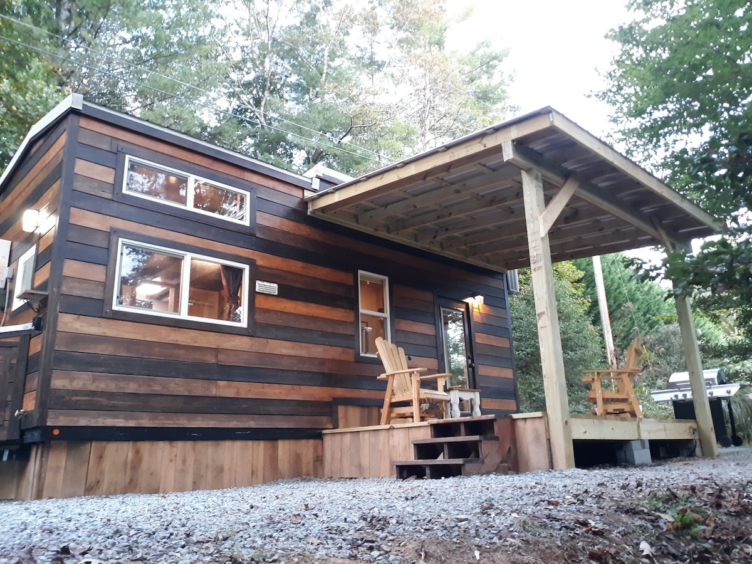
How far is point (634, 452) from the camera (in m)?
5.92
